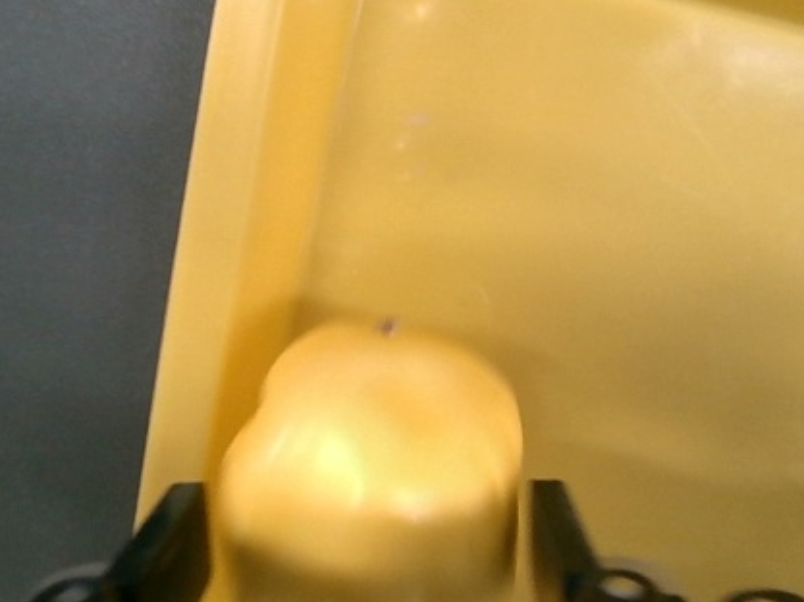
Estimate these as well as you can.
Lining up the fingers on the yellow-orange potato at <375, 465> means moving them 0.3 cm right and 2.6 cm up.
